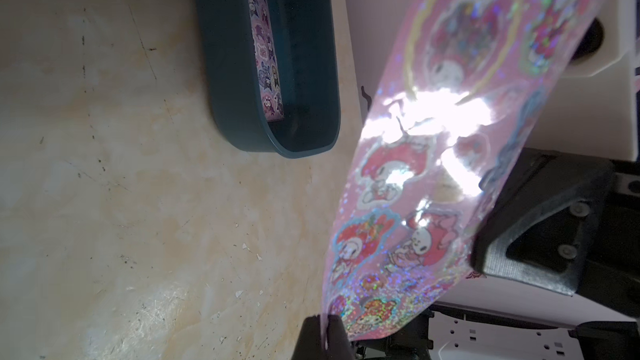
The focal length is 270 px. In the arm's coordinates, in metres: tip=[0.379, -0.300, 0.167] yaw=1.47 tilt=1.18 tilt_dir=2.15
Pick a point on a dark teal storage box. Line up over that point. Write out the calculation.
Dark teal storage box: at (231, 76)
Where the gripper would land: (103, 287)
Error right in the image ~ 0.054 m
Error up in the image ~ 0.146 m
Image right, in the arm's axes = (cos(yaw), sin(yaw)) = (cos(1.47), sin(1.47)) = (0.101, 0.995)
Image up, in the arm's axes = (-sin(yaw), cos(yaw)) = (-0.995, 0.101)
Move = error right * image right + error up * image up = 0.054 * (0.101, 0.995) + 0.146 * (-0.995, 0.101) = (-0.140, 0.068) m
New position = tip + move = (0.379, -0.300) + (-0.140, 0.068) = (0.239, -0.232) m
Distance to move = sqrt((-0.140)**2 + 0.068**2) = 0.156 m
Lined up already (within 0.02 m)? 0.156 >= 0.02, so no
